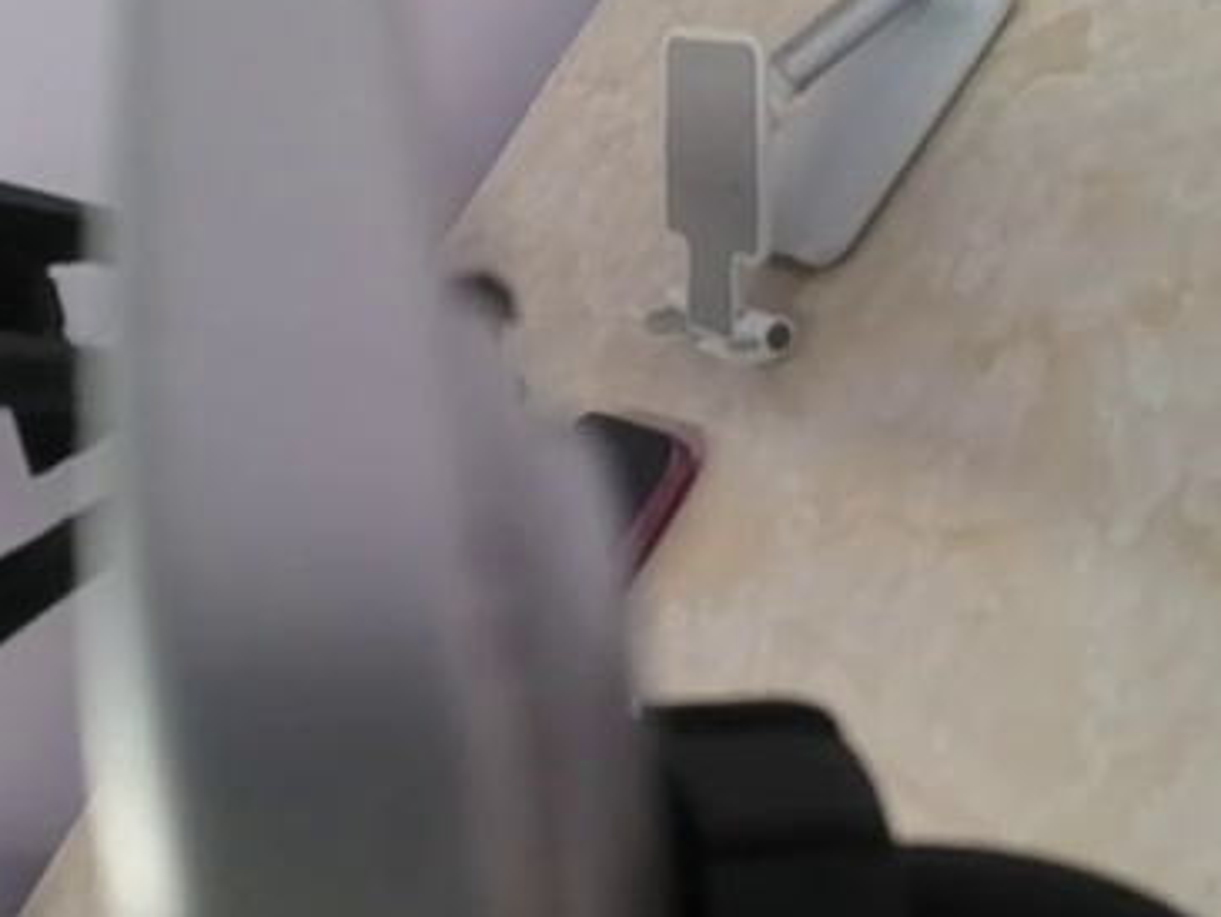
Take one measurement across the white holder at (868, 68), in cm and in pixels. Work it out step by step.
True size ~ 8.6 cm
Edge pixels: (666, 43), (892, 192)
Size in pixels = sqrt((892 - 666)**2 + (192 - 43)**2) = 271 px
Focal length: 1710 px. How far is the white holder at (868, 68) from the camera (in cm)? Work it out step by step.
Distance = focal length * true size / size in pixels = 1710 * 8.6 / 271 = 54.3 cm
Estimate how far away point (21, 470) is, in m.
0.769
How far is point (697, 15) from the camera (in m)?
0.685
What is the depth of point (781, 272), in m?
0.533
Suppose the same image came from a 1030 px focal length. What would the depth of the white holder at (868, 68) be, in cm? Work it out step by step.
Distance = focal length * true size / size in pixels = 1030 * 8.6 / 271 = 32.7 cm
